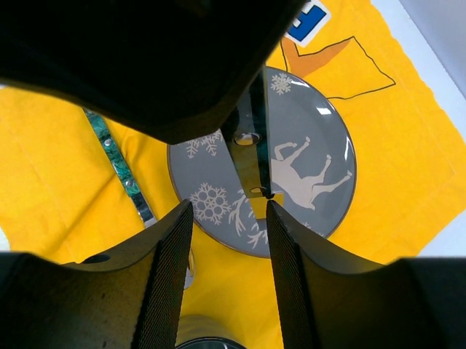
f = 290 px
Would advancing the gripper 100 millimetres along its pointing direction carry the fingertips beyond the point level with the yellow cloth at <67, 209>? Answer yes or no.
Yes.
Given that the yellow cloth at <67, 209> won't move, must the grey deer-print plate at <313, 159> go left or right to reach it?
left
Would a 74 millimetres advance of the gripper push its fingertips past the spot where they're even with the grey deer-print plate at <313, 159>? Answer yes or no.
No.
